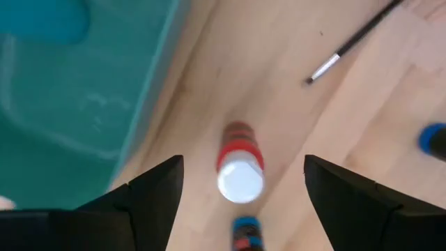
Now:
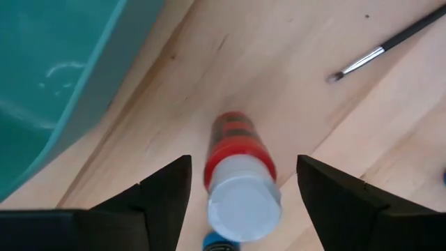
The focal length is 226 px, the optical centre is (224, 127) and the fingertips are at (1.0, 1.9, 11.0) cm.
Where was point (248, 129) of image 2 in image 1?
[246, 133]
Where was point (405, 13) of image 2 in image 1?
[349, 26]
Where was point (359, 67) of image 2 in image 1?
[323, 72]
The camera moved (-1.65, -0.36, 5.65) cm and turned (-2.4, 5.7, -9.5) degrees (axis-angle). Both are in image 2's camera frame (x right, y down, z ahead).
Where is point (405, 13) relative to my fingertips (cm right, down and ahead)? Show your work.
Same point in image 1: (349, 26)
Lens distortion: small
With the camera's turn undone = (349, 26) rotated by (2.4, -5.7, 9.5) degrees = (338, 40)
Parallax in x = 338 − 405 = -67 px
Pixels from centre = 338 − 224 = 114 px
Depth = (focal length × move right − pixels from centre × move ahead) / parallax = (226 × (-1.65) − 114 × 5.65) / (-67) = (-372.9 − 644.1) / (-67) = -1017 / (-67) = 15.2 cm
Right of the camera = (x − centre x) × depth / focal length = (405 − 224) × 15.2 / 226 = 12.2 cm
Down from the camera = (y − centre y) × depth / focal length = (13 − 127) × 15.2 / 226 = -7.7 cm
From the fingertips = (right, down, depth) − fingertips = (12.2, -7.7, 15.2) − (1.0, 1.9, 11.0) = (11.2, -9.6, 4.2) cm
Would closing now pinch that exact spot? no
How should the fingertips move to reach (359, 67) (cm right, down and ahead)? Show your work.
Same point in image 1: (323, 72)
Lens distortion: small
With the camera's turn undone = (323, 72) rotated by (2.4, -5.7, 9.5) degrees = (306, 79)
Parallax in x = 306 − 359 = -53 px
Pixels from centre = 306 − 224 = 82 px
Depth = (focal length × move right − pixels from centre × move ahead) / parallax = (226 × (-1.65) − 82 × 5.65) / (-53) = (-372.9 − 463.3) / (-53) = -836.2 / (-53) = 15.8 cm
Right of the camera = (x − centre x) × depth / focal length = (359 − 224) × 15.8 / 226 = 9.4 cm
Down from the camera = (y − centre y) × depth / focal length = (67 − 127) × 15.8 / 226 = -4.2 cm
From the fingertips = (right, down, depth) − fingertips = (9.4, -4.2, 15.8) − (1.0, 1.9, 11.0) = (8.4, -6.1, 4.8) cm
Would closing now pinch that exact spot? no
